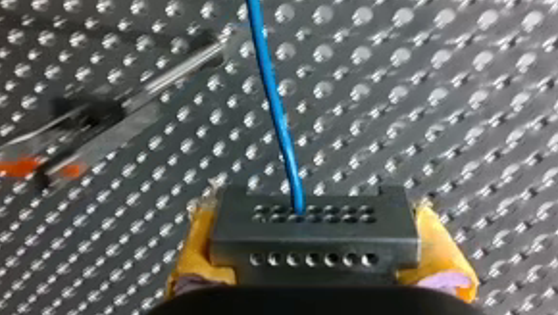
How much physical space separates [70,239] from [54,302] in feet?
0.20

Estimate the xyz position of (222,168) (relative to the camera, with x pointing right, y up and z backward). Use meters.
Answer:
(-0.033, -0.006, -0.342)

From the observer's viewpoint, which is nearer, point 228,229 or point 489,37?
point 228,229

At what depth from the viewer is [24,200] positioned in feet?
1.28

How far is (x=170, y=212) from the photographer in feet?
1.20

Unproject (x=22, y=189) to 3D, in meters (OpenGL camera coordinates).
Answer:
(-0.169, -0.021, -0.392)

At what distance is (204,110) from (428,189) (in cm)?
13.2

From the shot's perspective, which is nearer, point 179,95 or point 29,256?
point 179,95

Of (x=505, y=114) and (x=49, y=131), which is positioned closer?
(x=49, y=131)

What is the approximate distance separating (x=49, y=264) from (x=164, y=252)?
0.09 metres

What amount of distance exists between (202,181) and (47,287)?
0.16m

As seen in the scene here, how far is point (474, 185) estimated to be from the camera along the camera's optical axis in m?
0.31

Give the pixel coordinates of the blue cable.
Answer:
(256,35)

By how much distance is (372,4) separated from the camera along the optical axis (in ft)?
0.93

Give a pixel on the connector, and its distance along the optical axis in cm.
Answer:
(314, 235), 11.5 cm

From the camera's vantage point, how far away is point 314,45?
298 millimetres

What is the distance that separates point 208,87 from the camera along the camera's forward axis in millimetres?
324

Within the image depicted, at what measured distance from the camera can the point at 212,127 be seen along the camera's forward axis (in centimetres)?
33.3

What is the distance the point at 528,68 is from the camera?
0.28m
